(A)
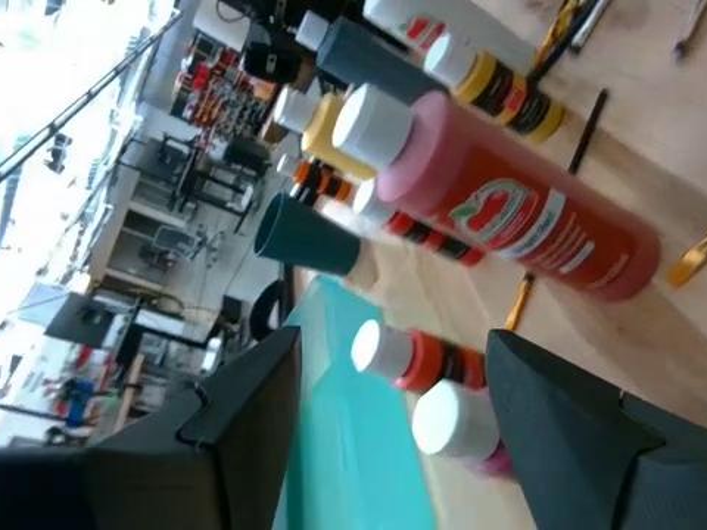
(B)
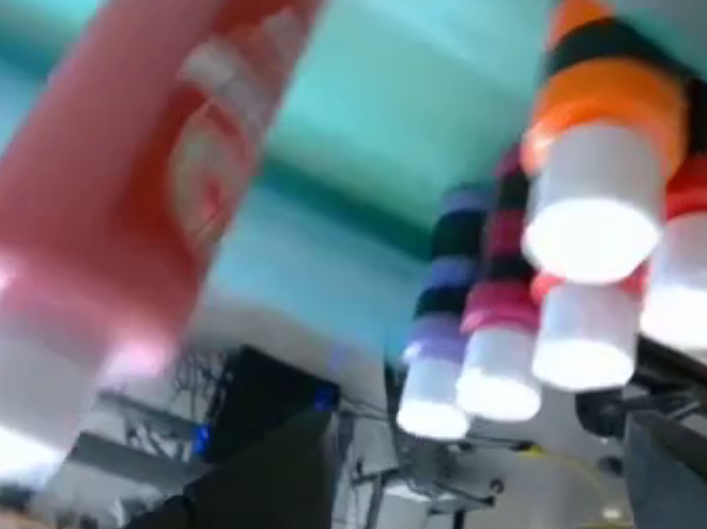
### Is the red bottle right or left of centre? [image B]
left

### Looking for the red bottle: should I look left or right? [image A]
right

